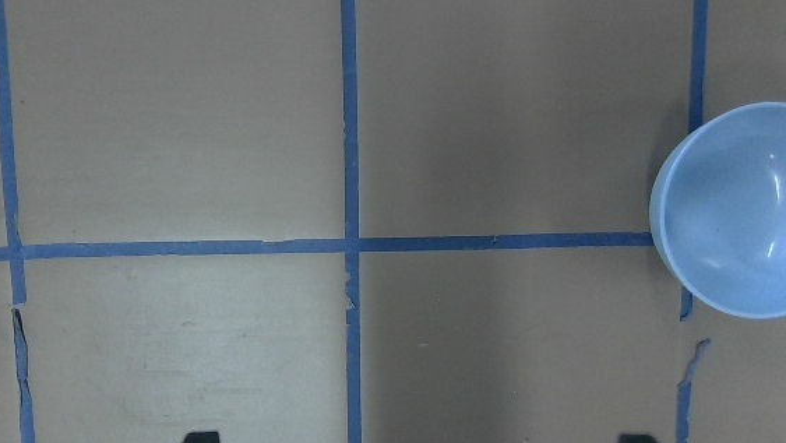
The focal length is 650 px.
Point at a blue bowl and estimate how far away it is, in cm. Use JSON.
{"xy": [719, 192], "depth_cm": 45.0}
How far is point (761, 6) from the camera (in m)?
0.442
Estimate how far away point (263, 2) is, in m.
0.446
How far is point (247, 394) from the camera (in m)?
0.478
